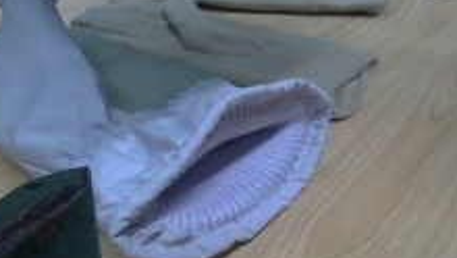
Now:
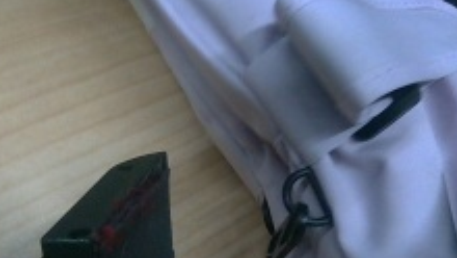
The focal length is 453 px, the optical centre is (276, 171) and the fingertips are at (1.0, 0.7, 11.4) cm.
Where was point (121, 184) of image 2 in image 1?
[18, 207]
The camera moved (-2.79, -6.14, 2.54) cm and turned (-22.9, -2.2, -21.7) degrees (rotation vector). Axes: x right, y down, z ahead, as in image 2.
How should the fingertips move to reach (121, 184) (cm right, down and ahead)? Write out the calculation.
Same point in image 1: (18, 207)
Lens distortion: small
Corrected for the turn = (18, 207) rotated by (22.9, 2.2, 21.7) degrees = (58, -79)
Parallax in y = -79 - 184 = -263 px
Pixels from centre = -79 - 171 = -250 px
Depth = (focal length * move down - pixels from centre * move ahead) / parallax = (453 * (-6.14) - (-250) * 2.54) / (-263) = (-2781.42 - (-635)) / (-263) = -2146.42 / (-263) = 8.2 cm
Right of the camera = (x - centre x) * depth / focal length = (121 - 276) * 8.2 / 453 = -2.8 cm
Down from the camera = (y - centre y) * depth / focal length = (184 - 171) * 8.2 / 453 = 0.2 cm
Offset = (right, down, depth) - fingertips = (-2.8, 0.2, 8.2) - (1.0, 0.7, 11.4) = (-3.8, -0.5, -3.2) cm
Is that point where the fingertips would close? maybe
